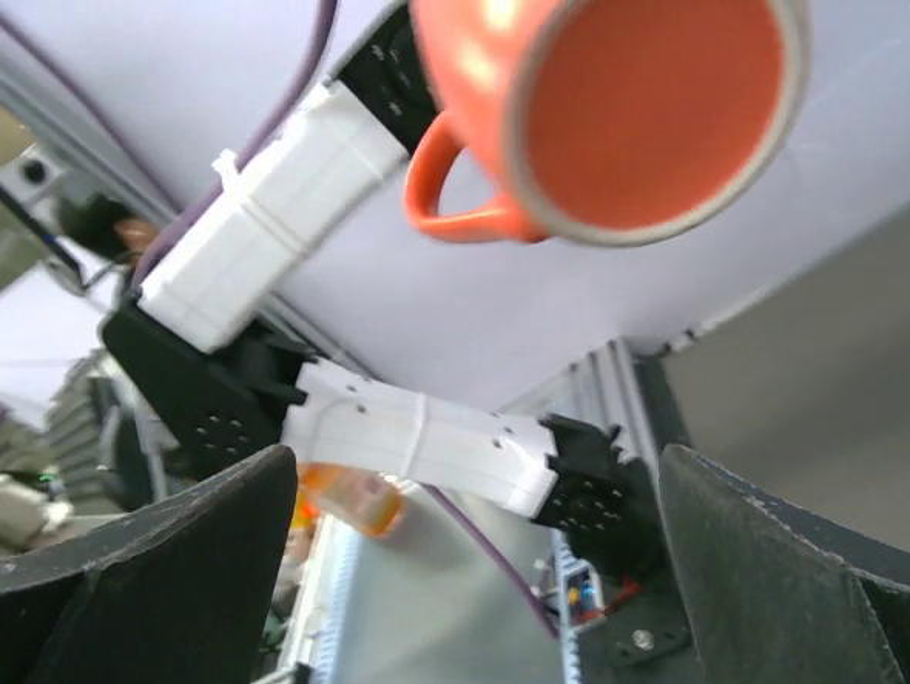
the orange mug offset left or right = 1.0 inches right.
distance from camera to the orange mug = 4.3 inches.
